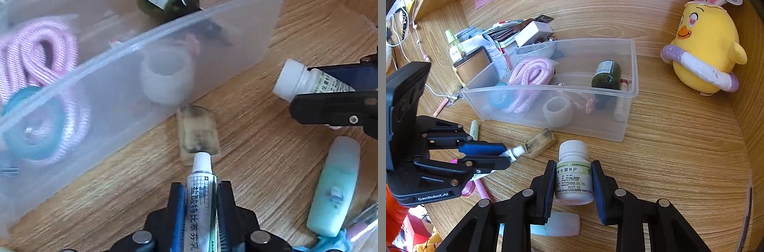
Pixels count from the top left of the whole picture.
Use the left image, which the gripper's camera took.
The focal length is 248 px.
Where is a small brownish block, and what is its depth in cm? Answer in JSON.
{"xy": [196, 136], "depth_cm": 15.3}
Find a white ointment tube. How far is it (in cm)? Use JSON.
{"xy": [199, 230], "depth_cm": 10.3}
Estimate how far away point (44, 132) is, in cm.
9.6
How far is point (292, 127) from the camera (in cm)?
17.2
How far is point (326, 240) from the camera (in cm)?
12.1
